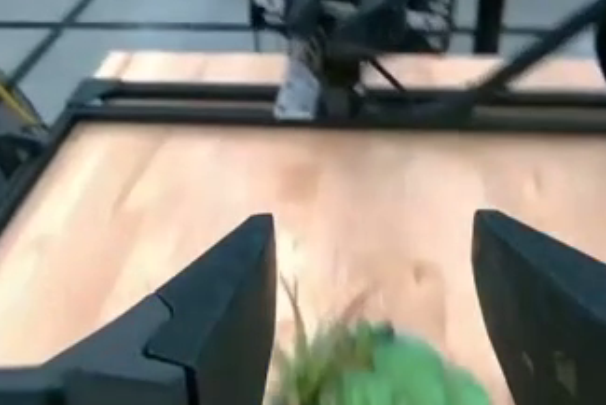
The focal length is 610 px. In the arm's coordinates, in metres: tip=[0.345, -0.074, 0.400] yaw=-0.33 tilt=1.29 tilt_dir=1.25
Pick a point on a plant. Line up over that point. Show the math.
Plant: pixel (388, 385)
Spot straight below the gripper: below the image
Offset right in the image: about 0.027 m
Offset up in the image: about 0.114 m
Image right, in the arm's axes = (cos(yaw), sin(yaw)) = (cos(-0.33), sin(-0.33)) = (0.946, -0.324)
Image up, in the arm's axes = (-sin(yaw), cos(yaw)) = (0.324, 0.946)
Move = offset right * image right + offset up * image up = 0.027 * (0.946, -0.324) + 0.114 * (0.324, 0.946) = (0.062, 0.099) m
Goal = tip + move = (0.345, -0.074) + (0.062, 0.099) = (0.407, 0.025) m
Length of the move = sqrt(0.062^2 + 0.099^2) = 0.117 m
Lined up before moving (within 0.02 m)? 0.117 >= 0.02, so no
